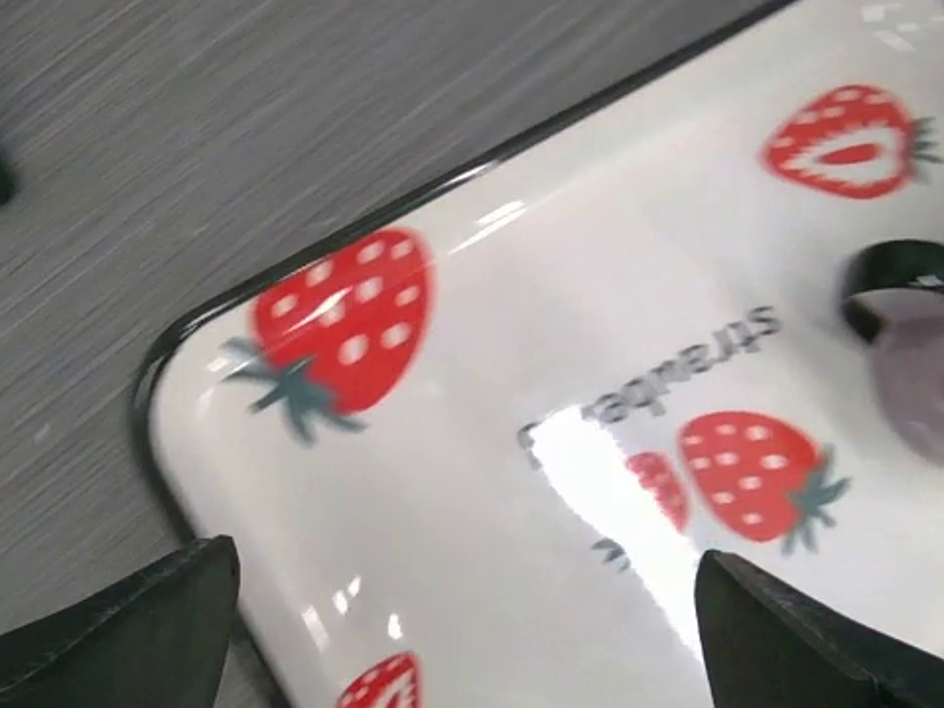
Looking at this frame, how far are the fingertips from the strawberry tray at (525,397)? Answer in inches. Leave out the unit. 7.0
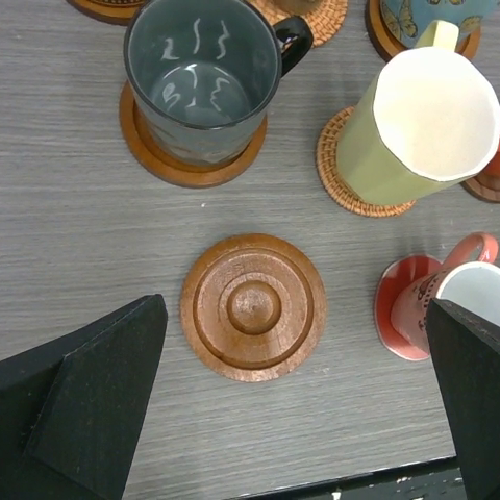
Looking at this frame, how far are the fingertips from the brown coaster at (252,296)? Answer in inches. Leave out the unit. 7.5
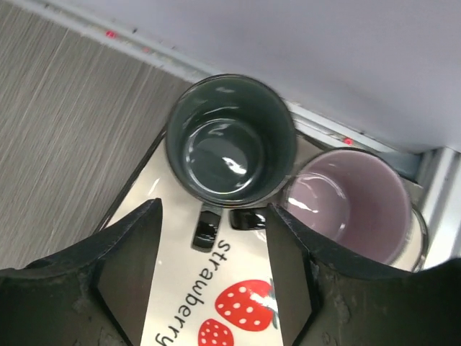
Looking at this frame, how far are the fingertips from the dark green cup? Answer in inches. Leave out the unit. 5.9
